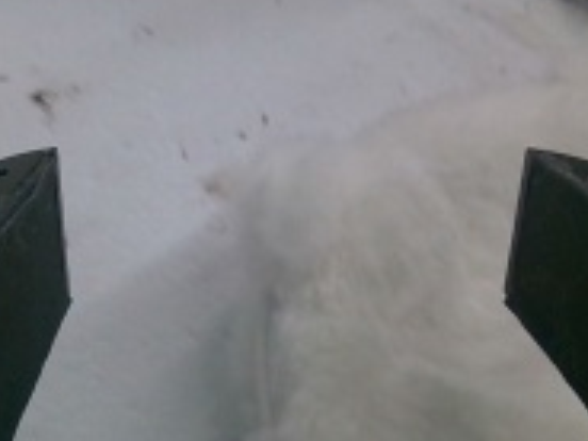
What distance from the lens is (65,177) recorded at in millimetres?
159

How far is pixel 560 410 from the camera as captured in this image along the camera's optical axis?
13.2cm

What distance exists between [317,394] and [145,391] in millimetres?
34

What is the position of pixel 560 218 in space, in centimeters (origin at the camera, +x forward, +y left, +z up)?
(9.8, -3.6, 0.0)

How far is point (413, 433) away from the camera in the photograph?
137 mm

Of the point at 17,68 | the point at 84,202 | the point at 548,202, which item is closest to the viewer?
the point at 548,202

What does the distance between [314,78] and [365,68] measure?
0.018 metres

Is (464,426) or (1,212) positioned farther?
(464,426)

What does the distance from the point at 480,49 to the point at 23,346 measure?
190 mm

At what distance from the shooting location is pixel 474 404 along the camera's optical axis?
0.142m

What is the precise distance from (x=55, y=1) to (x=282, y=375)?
12.9 cm

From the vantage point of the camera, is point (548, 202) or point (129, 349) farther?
point (129, 349)

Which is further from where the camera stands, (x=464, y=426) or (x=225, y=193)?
(x=225, y=193)

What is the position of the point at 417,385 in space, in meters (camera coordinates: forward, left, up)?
(0.145, -0.024, -0.033)

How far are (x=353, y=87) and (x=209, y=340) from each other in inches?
3.73

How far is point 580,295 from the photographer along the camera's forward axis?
94mm

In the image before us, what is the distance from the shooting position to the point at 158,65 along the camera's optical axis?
0.190m

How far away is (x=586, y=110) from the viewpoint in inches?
8.53

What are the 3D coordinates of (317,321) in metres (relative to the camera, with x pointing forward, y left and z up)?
(0.152, -0.005, -0.022)

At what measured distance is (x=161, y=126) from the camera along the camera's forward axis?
17.6 cm

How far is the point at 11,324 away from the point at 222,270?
7.6cm

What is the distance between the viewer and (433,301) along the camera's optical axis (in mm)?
160

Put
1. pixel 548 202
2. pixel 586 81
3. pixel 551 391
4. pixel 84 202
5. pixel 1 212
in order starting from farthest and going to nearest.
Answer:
pixel 586 81, pixel 84 202, pixel 551 391, pixel 548 202, pixel 1 212
